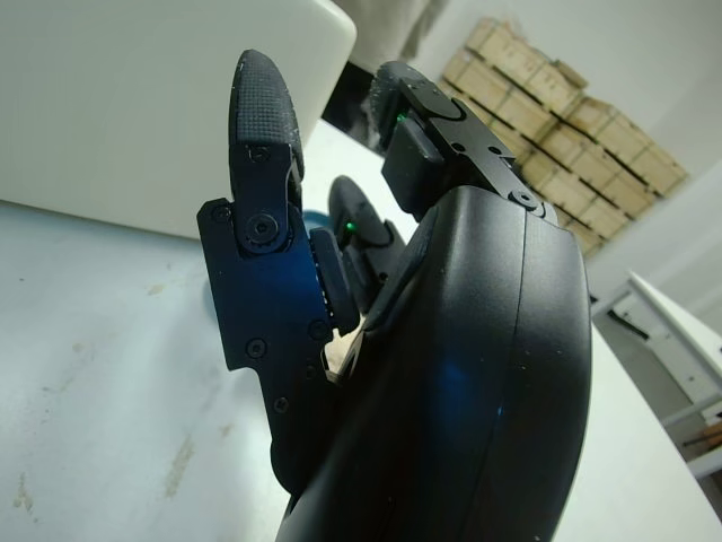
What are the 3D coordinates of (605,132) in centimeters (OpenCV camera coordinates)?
(206.6, -106.8, 270.8)

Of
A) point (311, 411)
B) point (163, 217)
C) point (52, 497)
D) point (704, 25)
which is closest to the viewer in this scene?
point (311, 411)

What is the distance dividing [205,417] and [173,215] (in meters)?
0.135

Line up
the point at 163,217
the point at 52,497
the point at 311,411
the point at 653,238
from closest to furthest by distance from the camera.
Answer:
the point at 311,411
the point at 52,497
the point at 163,217
the point at 653,238

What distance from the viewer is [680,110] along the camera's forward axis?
2.949m

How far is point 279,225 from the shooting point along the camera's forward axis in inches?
2.97

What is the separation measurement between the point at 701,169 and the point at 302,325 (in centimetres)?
432.9

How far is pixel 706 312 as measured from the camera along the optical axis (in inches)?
122.39

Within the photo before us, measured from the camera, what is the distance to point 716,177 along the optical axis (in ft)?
9.302

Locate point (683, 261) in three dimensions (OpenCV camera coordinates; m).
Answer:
(3.262, -0.035, 3.242)

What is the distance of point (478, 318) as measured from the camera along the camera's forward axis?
0.190 feet

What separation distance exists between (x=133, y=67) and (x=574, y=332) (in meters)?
0.215

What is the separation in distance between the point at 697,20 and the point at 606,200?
153.9cm

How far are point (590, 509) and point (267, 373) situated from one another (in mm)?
371

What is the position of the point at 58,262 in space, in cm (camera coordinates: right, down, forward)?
(-17.3, -0.1, 20.0)

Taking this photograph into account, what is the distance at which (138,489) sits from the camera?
149mm

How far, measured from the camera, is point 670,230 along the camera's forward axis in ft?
10.346

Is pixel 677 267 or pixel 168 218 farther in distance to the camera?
pixel 677 267

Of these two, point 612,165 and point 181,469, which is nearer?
point 181,469

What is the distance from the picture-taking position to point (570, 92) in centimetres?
284.7

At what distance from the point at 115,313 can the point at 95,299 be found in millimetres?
14

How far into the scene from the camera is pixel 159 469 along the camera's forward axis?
6.24 inches

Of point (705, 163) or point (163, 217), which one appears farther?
point (705, 163)
